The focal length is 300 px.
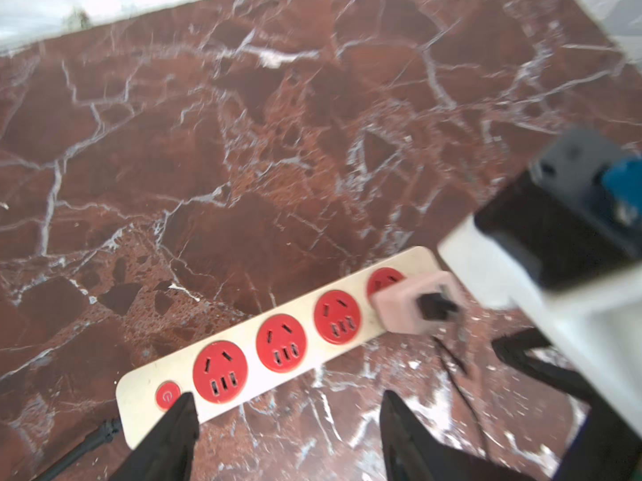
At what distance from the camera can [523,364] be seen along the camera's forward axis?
18.6 centimetres

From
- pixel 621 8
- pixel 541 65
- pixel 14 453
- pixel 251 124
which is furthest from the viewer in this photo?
pixel 621 8

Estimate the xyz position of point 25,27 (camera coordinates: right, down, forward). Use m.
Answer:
(-0.311, -0.211, 0.276)

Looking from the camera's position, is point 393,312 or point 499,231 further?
point 393,312

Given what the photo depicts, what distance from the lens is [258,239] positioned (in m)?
0.26

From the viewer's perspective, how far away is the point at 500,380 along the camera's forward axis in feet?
0.88

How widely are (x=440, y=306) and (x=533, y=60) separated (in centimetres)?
38.1

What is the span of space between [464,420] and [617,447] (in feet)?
0.57

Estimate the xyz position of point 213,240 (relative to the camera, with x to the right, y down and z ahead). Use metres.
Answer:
(-0.094, 0.000, 0.248)

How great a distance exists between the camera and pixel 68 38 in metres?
0.27

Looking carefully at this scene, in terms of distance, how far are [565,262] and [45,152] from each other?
352 mm

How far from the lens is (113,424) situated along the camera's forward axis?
0.18m

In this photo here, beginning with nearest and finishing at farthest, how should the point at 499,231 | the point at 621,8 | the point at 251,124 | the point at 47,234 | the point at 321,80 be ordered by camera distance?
the point at 499,231 < the point at 47,234 < the point at 251,124 < the point at 321,80 < the point at 621,8

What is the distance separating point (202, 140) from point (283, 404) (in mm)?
228

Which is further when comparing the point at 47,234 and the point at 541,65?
the point at 541,65

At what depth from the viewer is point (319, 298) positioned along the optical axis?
0.737 ft

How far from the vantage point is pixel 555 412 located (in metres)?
0.27

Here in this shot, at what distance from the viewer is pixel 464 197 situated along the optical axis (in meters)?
0.32

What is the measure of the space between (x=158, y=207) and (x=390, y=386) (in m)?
0.24

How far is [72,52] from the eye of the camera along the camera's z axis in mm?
268

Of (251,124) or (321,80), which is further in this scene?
(321,80)

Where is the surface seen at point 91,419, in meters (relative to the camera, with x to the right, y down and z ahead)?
(-0.162, 0.119, 0.193)

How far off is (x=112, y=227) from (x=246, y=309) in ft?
0.43
